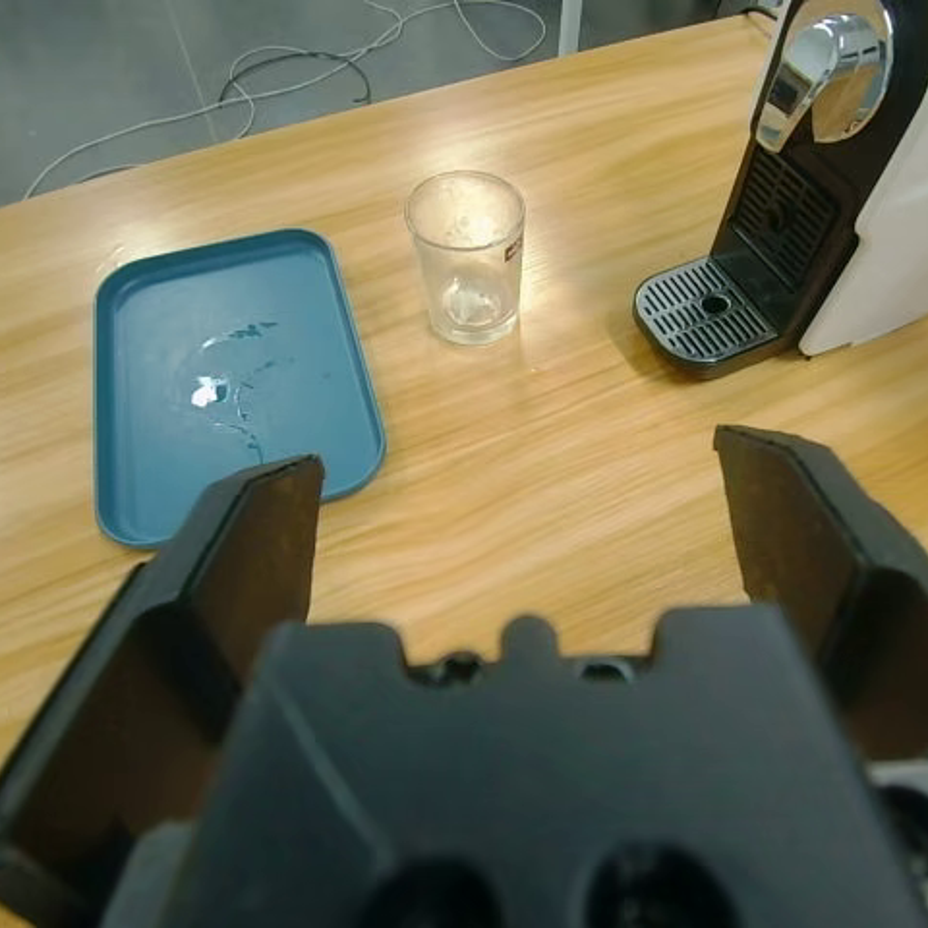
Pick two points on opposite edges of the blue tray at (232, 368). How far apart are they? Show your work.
True size ≈ 17.3 cm
Edge pixels: (94, 417), (358, 346)
Apparent size = √((358 − 94)² + (417 − 346)²) = 273 px
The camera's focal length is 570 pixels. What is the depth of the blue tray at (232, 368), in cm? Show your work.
Depth = focal length × true size / apparent size = 570 × 17.3 / 273 = 36.1 cm
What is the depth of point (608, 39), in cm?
200.1
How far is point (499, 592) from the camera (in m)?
0.324
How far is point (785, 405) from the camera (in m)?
0.383
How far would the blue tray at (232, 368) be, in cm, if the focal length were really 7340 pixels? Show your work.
Depth = focal length × true size / apparent size = 7340 × 17.3 / 273 = 465.1 cm
